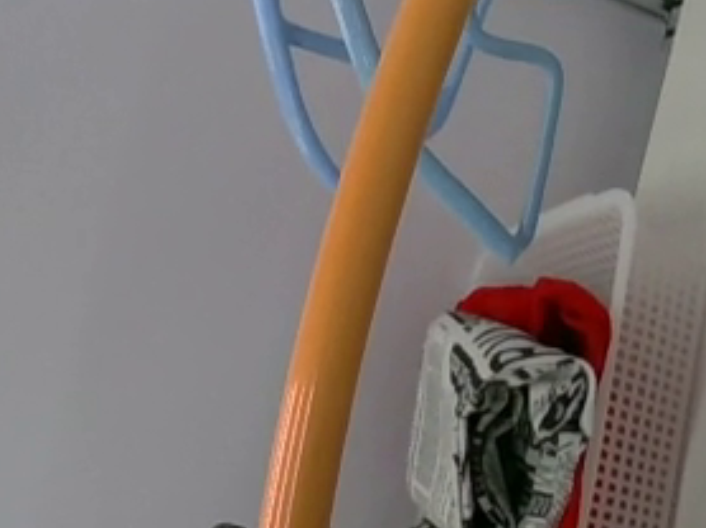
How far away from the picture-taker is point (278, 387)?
90.2 cm

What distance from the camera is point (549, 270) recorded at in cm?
85.2

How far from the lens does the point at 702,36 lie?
2.982ft

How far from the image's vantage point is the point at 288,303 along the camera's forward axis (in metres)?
0.909

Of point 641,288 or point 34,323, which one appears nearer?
point 641,288

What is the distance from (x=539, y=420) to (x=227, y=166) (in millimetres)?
386

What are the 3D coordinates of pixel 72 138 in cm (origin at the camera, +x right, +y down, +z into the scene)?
(-23.9, -10.5, 85.3)

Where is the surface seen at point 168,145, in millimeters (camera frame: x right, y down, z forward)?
(-161, -101, 880)

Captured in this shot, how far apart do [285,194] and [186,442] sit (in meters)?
0.241

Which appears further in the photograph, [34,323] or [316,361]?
[34,323]

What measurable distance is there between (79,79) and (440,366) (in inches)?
15.27

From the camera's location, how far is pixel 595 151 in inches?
40.03

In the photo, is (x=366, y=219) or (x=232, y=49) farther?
(x=232, y=49)

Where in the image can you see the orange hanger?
[364,214]

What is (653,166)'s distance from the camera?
916 mm

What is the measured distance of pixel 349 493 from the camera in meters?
0.920

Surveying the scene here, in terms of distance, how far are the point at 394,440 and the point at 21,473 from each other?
34.3 cm

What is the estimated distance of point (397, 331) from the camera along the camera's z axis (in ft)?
3.099
